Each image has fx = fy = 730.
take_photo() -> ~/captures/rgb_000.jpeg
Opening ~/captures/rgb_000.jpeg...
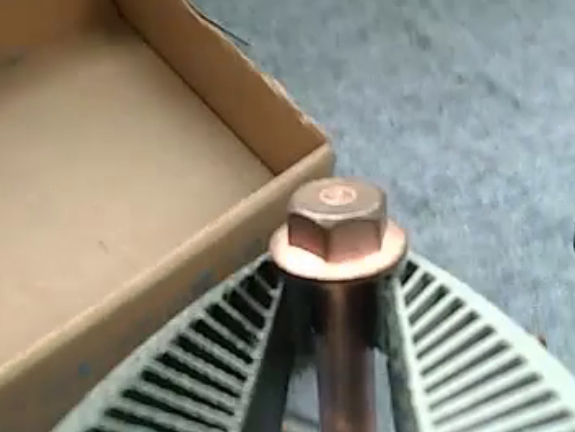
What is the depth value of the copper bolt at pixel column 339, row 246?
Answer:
0.118m.
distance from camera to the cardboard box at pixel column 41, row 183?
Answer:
0.306m from the camera.
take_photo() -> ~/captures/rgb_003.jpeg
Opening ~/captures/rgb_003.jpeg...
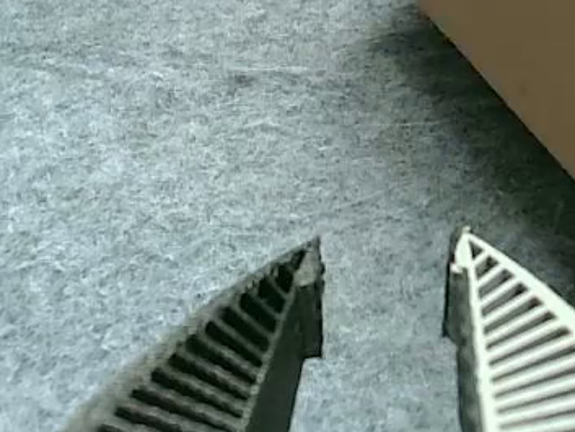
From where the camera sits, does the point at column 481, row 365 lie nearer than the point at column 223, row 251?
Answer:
Yes
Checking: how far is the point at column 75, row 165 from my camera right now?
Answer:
It's 0.214m away.
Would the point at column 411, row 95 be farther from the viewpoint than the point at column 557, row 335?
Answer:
Yes
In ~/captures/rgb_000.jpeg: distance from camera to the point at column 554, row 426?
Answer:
Its depth is about 0.086m.
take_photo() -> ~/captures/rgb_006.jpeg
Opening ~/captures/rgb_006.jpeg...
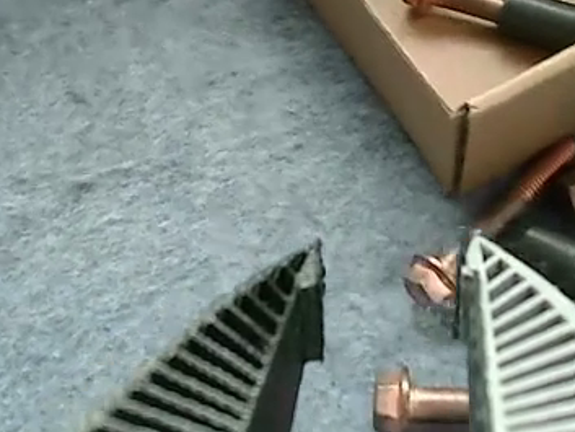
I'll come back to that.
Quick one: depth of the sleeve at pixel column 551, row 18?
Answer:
Roughly 0.242m from the viewpoint.
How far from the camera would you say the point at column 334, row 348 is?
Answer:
It's roughly 0.224m from the lens.
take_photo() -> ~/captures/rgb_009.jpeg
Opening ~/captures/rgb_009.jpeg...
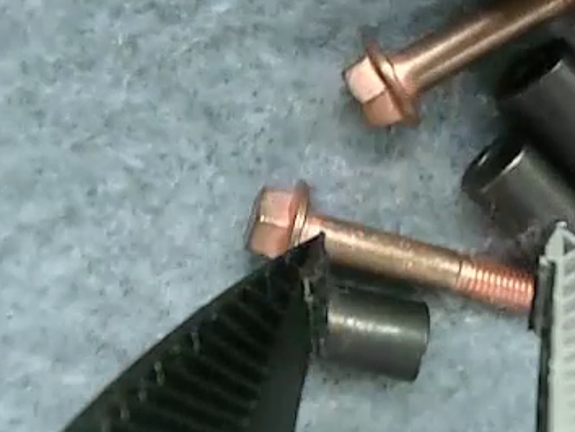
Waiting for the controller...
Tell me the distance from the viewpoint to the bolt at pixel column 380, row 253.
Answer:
Roughly 0.155m.
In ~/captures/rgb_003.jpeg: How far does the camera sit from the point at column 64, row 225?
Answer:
Looks like 0.206m.
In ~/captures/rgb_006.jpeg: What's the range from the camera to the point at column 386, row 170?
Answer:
About 0.246m from the camera.
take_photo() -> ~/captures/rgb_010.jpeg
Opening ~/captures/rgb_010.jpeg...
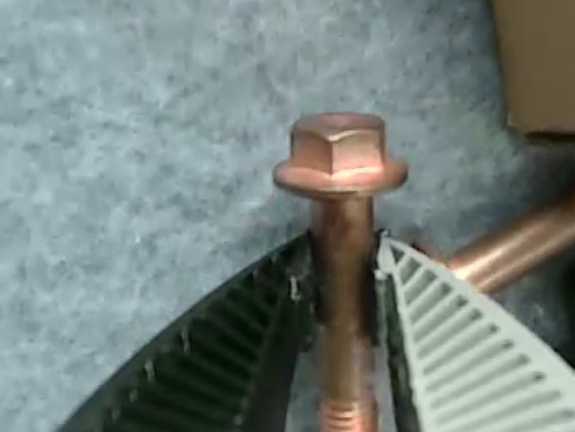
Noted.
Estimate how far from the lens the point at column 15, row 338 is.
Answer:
Roughly 0.140m.
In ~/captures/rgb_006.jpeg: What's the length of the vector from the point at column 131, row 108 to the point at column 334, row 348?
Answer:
~0.118m
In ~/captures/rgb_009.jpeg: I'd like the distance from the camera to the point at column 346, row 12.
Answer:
That's 0.147m.
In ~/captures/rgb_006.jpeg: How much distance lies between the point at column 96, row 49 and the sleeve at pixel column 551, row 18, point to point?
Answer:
Straight line: 0.172m.
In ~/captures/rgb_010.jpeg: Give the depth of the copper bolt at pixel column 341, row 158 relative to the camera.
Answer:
0.110m or so.
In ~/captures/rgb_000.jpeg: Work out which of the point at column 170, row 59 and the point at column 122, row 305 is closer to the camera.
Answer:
The point at column 122, row 305 is closer.
